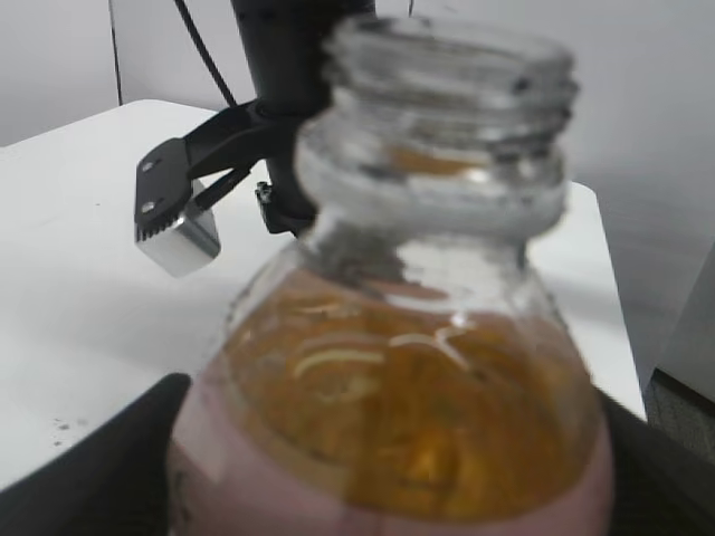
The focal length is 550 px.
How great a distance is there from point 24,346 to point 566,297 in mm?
339

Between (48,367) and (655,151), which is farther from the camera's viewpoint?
(655,151)

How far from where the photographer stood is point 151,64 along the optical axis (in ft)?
2.388

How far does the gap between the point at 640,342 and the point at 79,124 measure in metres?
0.703

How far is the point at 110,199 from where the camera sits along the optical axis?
458mm

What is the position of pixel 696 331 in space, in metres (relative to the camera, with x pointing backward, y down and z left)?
(-1.174, 0.172, -0.718)

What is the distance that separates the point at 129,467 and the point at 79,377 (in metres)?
0.226

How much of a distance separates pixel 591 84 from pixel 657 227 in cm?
17.6

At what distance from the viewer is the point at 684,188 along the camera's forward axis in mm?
587

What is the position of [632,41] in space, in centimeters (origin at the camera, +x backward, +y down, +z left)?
(-54.7, -20.5, -27.2)

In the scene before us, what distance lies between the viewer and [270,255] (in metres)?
0.406

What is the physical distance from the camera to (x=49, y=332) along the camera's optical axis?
30.1 cm

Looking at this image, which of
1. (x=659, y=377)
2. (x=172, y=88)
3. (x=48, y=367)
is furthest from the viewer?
(x=659, y=377)

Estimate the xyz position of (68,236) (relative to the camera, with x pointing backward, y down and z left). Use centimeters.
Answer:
(-39.8, -1.0, 20.7)

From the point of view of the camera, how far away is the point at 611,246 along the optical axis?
640mm

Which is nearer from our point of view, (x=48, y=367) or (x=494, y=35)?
(x=48, y=367)

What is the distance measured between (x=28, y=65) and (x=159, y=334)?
1.600 feet

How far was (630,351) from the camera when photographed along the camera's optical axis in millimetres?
342

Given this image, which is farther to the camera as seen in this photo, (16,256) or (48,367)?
(16,256)

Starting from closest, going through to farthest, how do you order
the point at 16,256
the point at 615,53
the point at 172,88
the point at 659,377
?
1. the point at 16,256
2. the point at 615,53
3. the point at 172,88
4. the point at 659,377

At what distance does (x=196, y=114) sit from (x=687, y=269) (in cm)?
60.8

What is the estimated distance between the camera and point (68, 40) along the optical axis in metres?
0.665

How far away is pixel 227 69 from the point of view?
0.699 metres
